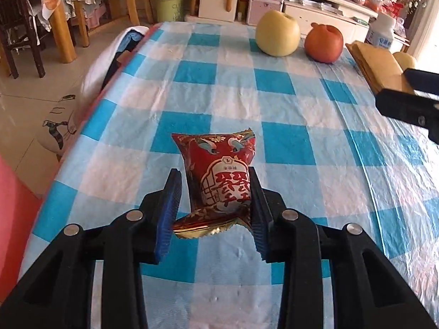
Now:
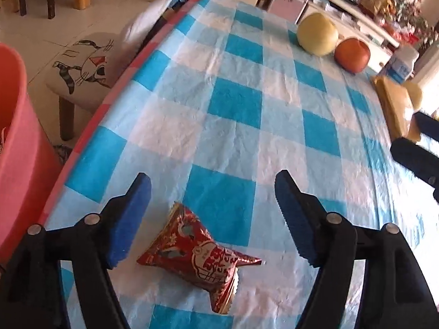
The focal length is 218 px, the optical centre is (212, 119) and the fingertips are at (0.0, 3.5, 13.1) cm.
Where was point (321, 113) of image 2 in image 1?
[287, 120]
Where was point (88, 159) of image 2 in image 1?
[47, 210]
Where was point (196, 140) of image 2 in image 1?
[138, 181]
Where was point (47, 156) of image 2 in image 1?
[26, 210]
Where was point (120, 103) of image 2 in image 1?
[70, 158]
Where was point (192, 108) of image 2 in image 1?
[136, 149]
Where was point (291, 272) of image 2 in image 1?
[251, 307]
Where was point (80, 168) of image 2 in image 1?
[42, 218]
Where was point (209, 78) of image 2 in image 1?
[154, 115]
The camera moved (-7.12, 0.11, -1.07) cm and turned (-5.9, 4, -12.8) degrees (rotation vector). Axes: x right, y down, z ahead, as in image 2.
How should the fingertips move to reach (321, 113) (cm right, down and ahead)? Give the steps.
In image 1: (287, 120)
Lens distortion: too large to triangulate
Depth by eye ~ 26.0 cm
Right of the camera ~ 14.3 cm
Down from the camera ~ -0.7 cm
From the fingertips = (right, down, depth) - fingertips = (14.3, -0.7, 26.0) - (0.0, 3.5, 13.1) = (14.3, -4.2, 12.9) cm
Between the fingers? no
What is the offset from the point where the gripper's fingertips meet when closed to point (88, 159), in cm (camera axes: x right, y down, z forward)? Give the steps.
In image 1: (47, 210)
Lens distortion: too large to triangulate
Depth by eye ~ 14.0 cm
Right of the camera ~ -9.1 cm
Down from the camera ~ 3.0 cm
From the fingertips = (right, down, depth) - fingertips = (-9.1, 3.0, 14.0) - (0.0, 3.5, 13.1) = (-9.1, -0.5, 0.9) cm
Between the fingers? no
